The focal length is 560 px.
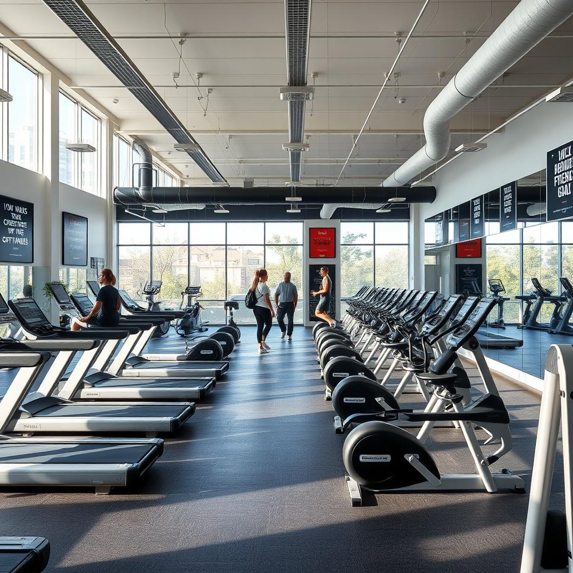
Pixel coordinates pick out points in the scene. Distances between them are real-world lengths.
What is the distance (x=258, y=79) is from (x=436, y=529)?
8.14 metres

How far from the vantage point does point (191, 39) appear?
7.91m

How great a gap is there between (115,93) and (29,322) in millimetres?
7000

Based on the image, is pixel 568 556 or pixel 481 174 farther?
pixel 481 174

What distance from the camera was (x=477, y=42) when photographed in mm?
7916

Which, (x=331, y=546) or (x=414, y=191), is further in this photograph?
(x=414, y=191)

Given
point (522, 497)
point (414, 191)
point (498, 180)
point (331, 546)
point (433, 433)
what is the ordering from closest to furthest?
point (331, 546)
point (522, 497)
point (433, 433)
point (498, 180)
point (414, 191)

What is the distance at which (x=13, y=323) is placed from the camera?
8941 millimetres

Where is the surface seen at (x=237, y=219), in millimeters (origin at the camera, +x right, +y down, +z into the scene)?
(-1400, -1918, 16216)

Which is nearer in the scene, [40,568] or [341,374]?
[40,568]

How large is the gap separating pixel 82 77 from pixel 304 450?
8423 mm

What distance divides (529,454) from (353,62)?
6.55m

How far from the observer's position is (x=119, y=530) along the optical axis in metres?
2.92

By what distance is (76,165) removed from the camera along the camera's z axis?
11556 millimetres

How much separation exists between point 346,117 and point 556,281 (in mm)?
6405

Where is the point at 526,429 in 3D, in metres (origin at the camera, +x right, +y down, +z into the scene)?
(2.07, 1.24, 4.84)

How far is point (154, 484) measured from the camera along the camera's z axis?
358 cm

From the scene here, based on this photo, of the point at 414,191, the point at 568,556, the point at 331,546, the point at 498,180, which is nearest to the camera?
the point at 568,556

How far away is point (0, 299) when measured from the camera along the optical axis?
5.32m

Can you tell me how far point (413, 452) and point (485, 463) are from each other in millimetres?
686

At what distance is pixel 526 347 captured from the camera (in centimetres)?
702

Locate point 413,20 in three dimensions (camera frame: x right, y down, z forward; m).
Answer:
(1.64, -3.45, 7.27)

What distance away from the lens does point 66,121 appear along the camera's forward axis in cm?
1077
